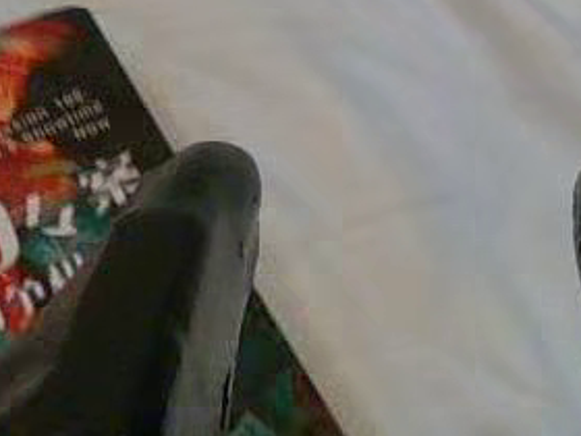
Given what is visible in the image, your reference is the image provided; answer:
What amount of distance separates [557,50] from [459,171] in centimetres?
5.9

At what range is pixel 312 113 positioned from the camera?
25.9cm

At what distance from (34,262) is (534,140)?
0.144m

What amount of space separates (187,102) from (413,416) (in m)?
0.119

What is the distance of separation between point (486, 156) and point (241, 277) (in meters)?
0.159

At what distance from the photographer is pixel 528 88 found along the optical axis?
256mm

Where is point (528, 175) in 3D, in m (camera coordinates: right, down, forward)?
(0.069, -0.012, 0.239)

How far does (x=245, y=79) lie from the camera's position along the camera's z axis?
269 mm

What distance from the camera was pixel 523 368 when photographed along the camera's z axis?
0.209 m

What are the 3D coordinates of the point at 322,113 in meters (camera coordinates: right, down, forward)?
(0.010, -0.032, 0.259)

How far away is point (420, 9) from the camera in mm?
280

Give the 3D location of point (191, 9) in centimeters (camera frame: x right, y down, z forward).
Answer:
(-3.4, -7.3, 29.0)

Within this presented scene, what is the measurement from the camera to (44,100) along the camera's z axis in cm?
25.3

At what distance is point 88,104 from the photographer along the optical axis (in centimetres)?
25.1

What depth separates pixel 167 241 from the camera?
0.247 feet

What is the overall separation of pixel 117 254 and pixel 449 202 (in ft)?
0.569

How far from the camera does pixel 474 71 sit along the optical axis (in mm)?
262

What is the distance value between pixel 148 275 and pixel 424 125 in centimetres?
19.2
